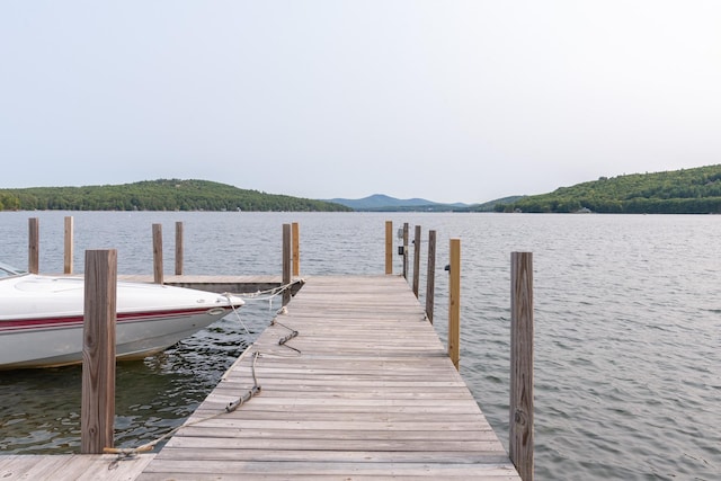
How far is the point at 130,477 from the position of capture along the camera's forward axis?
336 cm

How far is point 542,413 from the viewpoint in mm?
7406

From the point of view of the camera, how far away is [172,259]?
29484 mm

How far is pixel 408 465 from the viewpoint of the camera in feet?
11.2

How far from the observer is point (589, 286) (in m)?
19.6

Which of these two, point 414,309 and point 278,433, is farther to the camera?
point 414,309

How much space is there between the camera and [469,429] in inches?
156

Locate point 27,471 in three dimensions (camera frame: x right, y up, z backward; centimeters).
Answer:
(-222, -154, -348)

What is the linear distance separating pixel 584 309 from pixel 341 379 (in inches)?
474

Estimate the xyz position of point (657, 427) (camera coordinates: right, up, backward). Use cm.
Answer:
(399, -252, -703)

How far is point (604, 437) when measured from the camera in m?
6.70

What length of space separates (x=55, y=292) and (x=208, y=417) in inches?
190

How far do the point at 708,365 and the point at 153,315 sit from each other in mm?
9884

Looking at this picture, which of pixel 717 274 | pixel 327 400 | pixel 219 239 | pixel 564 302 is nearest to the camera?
pixel 327 400

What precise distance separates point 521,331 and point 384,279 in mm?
9366

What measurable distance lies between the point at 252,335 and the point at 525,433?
9.06m

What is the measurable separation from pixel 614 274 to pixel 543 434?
62.6 feet

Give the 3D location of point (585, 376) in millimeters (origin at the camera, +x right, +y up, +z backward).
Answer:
(3883, -2355, -9031)

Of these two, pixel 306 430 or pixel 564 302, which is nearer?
pixel 306 430

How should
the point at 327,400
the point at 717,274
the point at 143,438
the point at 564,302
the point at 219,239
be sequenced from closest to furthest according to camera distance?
the point at 327,400 < the point at 143,438 < the point at 564,302 < the point at 717,274 < the point at 219,239

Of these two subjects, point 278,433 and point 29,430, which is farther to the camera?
point 29,430

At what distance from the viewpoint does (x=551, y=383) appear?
341 inches

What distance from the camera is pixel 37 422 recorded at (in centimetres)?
676
